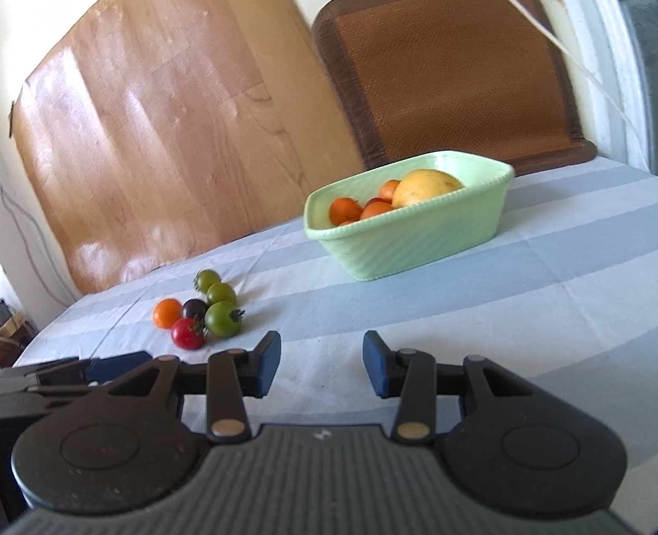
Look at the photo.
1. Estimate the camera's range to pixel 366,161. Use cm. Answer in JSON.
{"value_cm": 44.0}
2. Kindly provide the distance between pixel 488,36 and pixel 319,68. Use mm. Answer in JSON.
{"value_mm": 255}
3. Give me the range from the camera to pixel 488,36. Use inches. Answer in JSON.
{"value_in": 12.3}
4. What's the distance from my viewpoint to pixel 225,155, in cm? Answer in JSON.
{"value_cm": 46.3}
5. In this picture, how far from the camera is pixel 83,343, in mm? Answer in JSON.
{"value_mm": 338}
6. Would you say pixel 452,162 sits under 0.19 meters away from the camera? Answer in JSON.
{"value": false}
